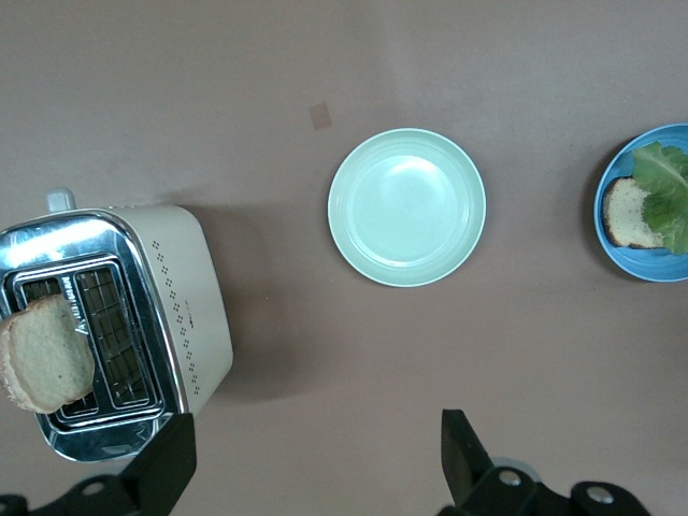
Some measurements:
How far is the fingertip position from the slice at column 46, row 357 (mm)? Roughly 343 mm.
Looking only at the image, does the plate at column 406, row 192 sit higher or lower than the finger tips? In the image, the plate at column 406, row 192 appears higher than the finger tips.
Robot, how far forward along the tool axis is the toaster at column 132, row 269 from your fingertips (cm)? About 22.1 cm along the axis.
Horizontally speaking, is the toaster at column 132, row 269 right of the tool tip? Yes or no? No
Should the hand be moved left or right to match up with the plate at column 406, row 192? Right.
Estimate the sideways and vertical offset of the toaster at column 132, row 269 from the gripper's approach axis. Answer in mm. Shift 187 mm to the left and 37 mm up.
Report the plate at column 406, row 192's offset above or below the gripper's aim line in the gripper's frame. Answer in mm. The up/down move of the end effector in its own frame that lines it up with the plate at column 406, row 192 is 119 mm up.
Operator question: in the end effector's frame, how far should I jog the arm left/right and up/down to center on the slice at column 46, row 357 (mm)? In the gripper's frame, pointing the fingers straight at the slice at column 46, row 357 calls for a shift of 266 mm to the left and 44 mm down.
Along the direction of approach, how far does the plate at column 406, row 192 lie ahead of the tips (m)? Approximately 0.386 m.
